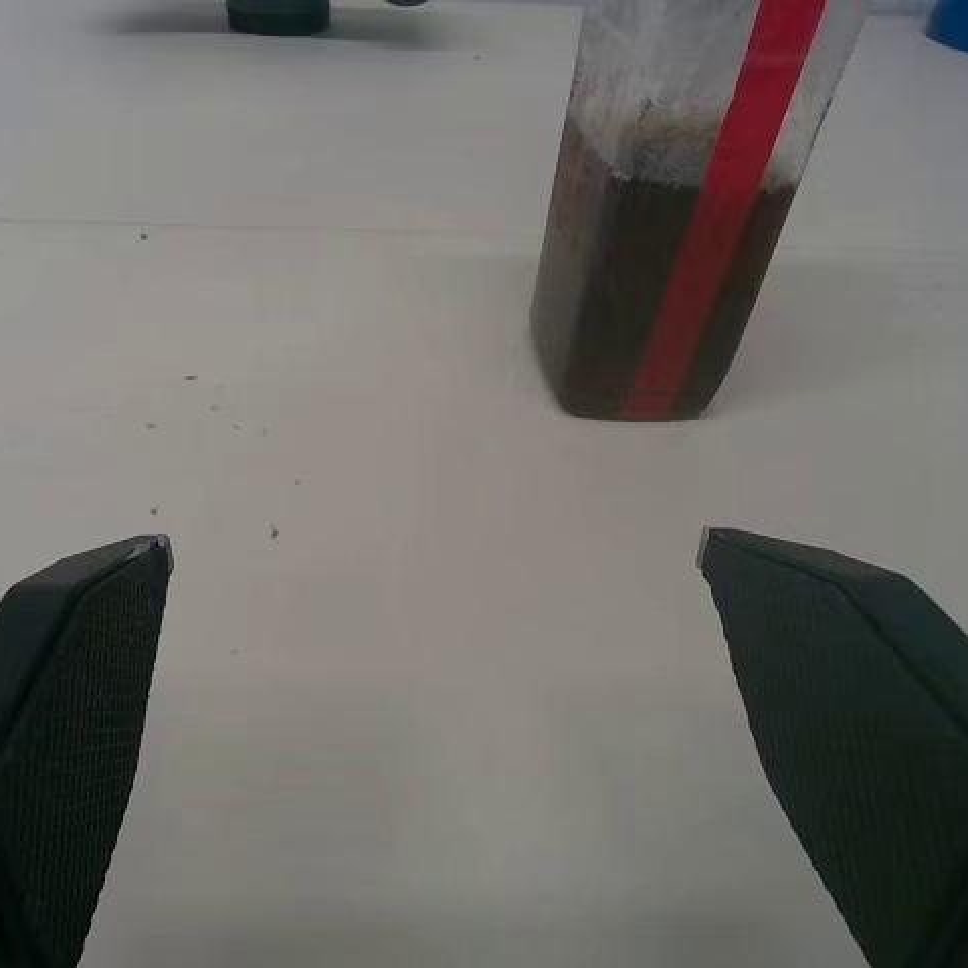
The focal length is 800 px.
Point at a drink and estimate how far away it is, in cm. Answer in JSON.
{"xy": [617, 302], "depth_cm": 18.4}
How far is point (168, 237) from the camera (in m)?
0.274
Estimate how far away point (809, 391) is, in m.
0.215
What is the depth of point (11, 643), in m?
0.069
